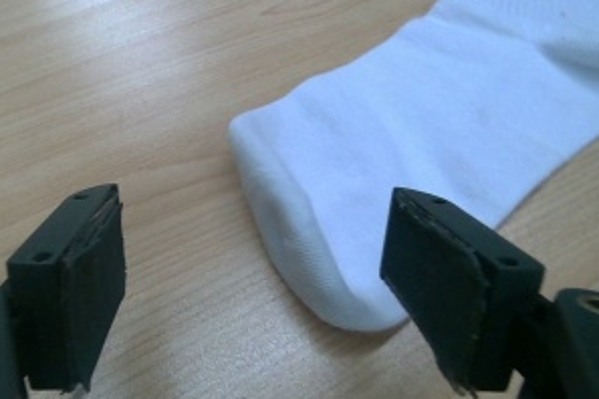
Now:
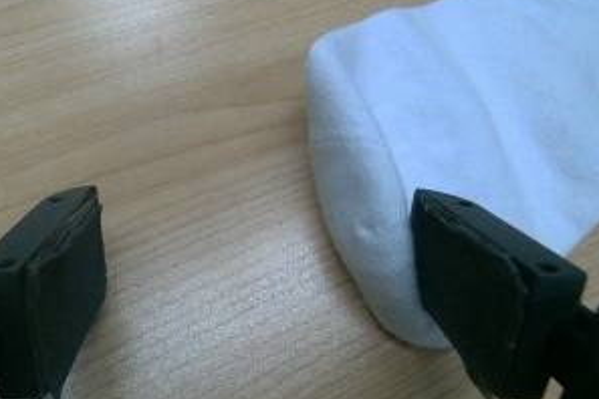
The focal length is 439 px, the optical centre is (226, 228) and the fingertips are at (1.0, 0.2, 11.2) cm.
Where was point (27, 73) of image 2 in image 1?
[13, 147]
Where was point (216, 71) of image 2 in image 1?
[168, 133]
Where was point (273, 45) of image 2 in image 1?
[216, 108]
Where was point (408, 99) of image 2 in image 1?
[326, 148]
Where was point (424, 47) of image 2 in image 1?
[337, 101]
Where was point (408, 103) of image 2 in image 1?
[327, 151]
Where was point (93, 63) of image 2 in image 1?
[67, 134]
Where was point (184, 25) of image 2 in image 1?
[142, 97]
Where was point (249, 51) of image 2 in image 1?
[195, 115]
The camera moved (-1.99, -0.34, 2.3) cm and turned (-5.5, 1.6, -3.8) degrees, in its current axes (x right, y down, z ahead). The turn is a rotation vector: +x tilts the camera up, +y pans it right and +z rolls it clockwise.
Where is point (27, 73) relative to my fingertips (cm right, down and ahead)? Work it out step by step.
In image 1: (13, 147)
Lens distortion: small
Corrected for the turn = (13, 147) rotated by (5.5, -1.6, 3.8) degrees = (0, 86)
Disparity in x = 0 − 27 = -27 px
Pixels from centre = 0 − 226 = -226 px
Depth = (focal length × move right − pixels from centre × move ahead) / disparity = (439 × (-1.99) − (-226) × 2.3) / (-27) = (-873.61 − (-519.8)) / (-27) = -353.81 / (-27) = 13.1 cm
Right of the camera = (x − centre x) × depth / focal length = (27 − 226) × 13.1 / 439 = -5.9 cm
Down from the camera = (y − centre y) × depth / focal length = (73 − 228) × 13.1 / 439 = -4.6 cm
From the fingertips = (right, down, depth) − fingertips = (-5.9, -4.6, 13.1) − (1.0, 0.2, 11.2) = (-6.9, -4.8, 1.9) cm
Would closing now pinch that exact spot? no
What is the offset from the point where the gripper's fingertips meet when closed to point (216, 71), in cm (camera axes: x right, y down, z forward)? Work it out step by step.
In image 1: (168, 133)
Lens distortion: small
Corrected for the turn = (168, 133) rotated by (5.5, -1.6, 3.8) degrees = (162, 83)
Disparity in x = 162 − 216 = -54 px
Pixels from centre = 162 − 226 = -64 px
Depth = (focal length × move right − pixels from centre × move ahead) / disparity = (439 × (-1.99) − (-64) × 2.3) / (-54) = (-873.61 − (-147.2)) / (-54) = -726.41 / (-54) = 13.5 cm
Right of the camera = (x − centre x) × depth / focal length = (216 − 226) × 13.5 / 439 = -0.3 cm
Down from the camera = (y − centre y) × depth / focal length = (71 − 228) × 13.5 / 439 = -4.8 cm
From the fingertips = (right, down, depth) − fingertips = (-0.3, -4.8, 13.5) − (1.0, 0.2, 11.2) = (-1.3, -5.0, 2.3) cm
Would closing now pinch that exact spot? no
